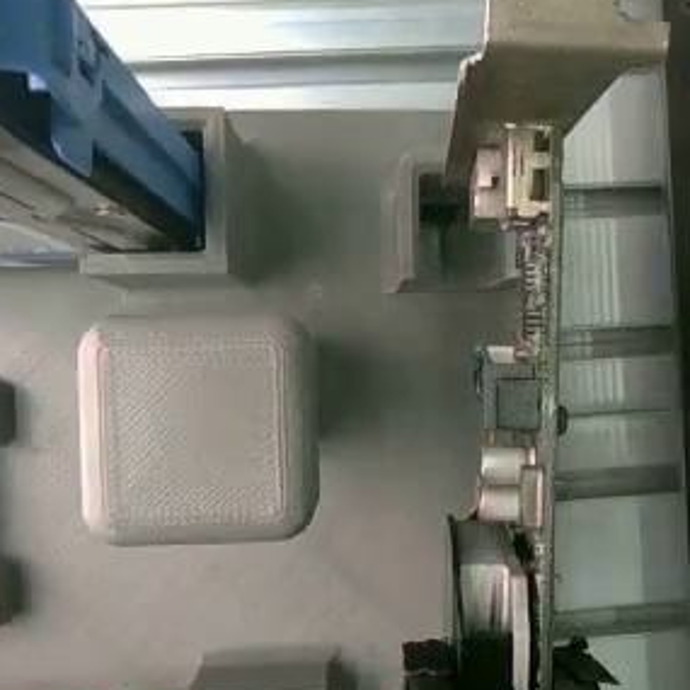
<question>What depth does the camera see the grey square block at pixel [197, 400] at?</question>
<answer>The grey square block at pixel [197, 400] sits about 12 cm away.</answer>
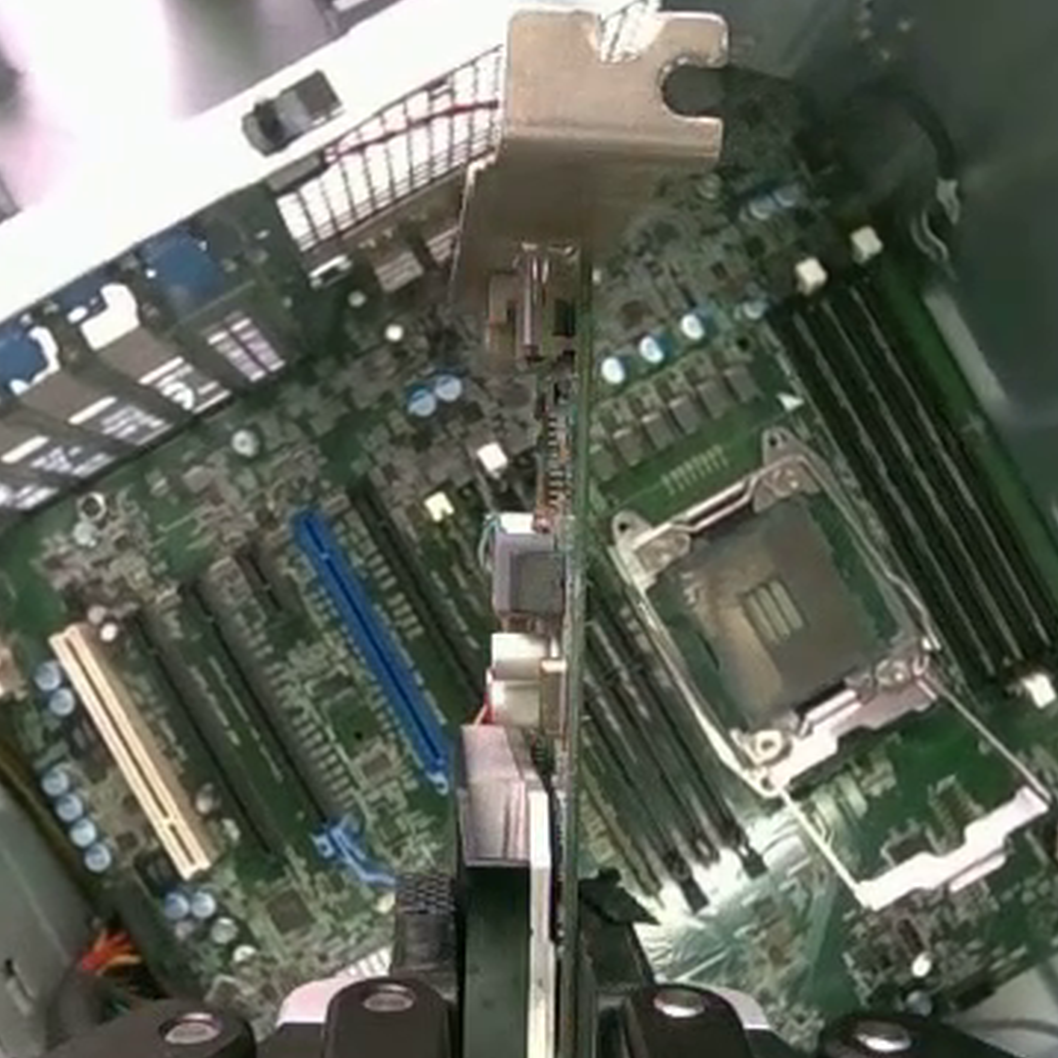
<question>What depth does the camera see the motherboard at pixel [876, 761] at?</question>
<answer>The motherboard at pixel [876, 761] sits about 37 cm away.</answer>
